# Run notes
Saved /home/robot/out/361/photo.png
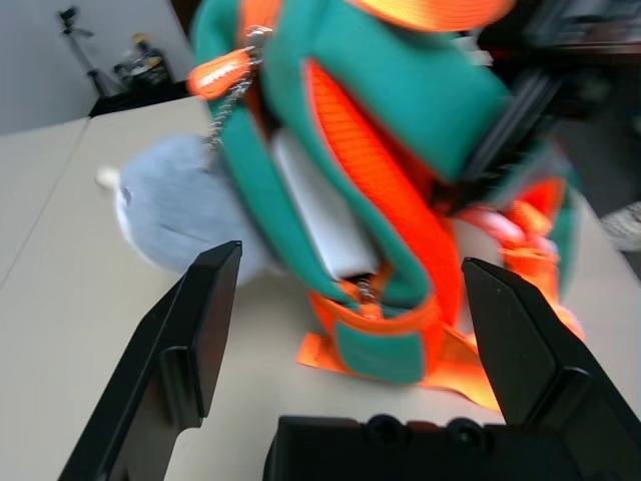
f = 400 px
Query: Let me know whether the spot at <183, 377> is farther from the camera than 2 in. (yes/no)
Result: yes
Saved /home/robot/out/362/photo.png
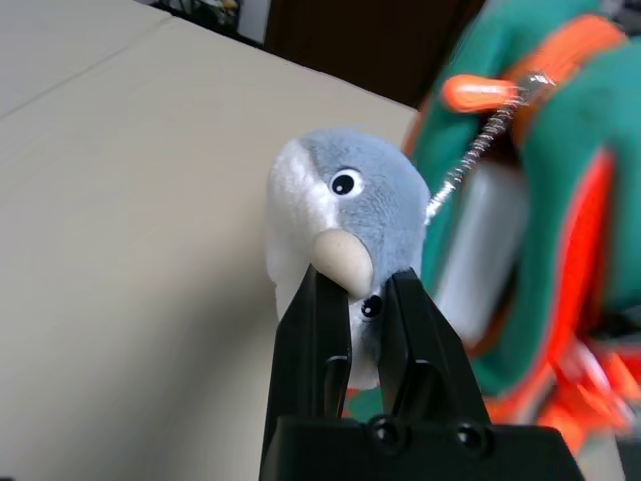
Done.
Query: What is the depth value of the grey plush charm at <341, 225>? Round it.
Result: Around 4 in.
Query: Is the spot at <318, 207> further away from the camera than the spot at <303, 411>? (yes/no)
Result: yes
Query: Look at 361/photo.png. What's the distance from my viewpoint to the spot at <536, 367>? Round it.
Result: Maybe 3 in.
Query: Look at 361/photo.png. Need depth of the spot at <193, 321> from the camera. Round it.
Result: Roughly 3 in.
